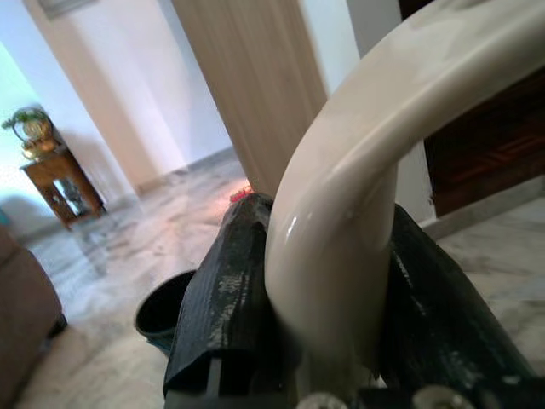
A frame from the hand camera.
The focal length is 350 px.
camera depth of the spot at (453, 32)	0.071 m
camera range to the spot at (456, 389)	0.077 m
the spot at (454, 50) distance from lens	0.069 m
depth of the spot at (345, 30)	0.982 m
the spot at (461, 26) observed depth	0.069 m
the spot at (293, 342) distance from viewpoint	0.066 m
